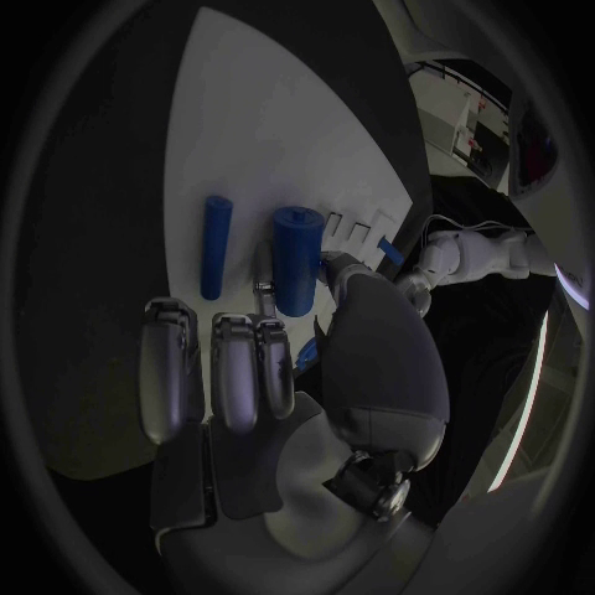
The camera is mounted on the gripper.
Question: what is distance of the blue cylinder at 217,211 to the camera
Use cm.
Answer: 7.1

